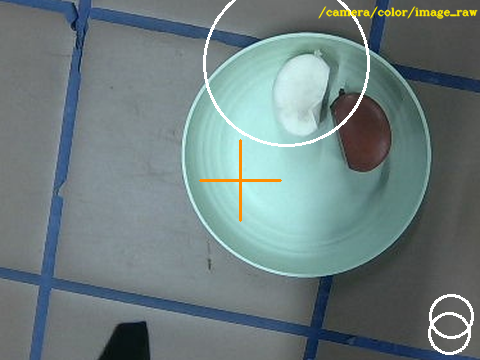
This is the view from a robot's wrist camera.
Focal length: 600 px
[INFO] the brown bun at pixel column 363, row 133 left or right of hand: Right
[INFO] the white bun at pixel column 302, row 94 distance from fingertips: 308mm
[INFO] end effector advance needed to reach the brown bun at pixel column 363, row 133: 303mm
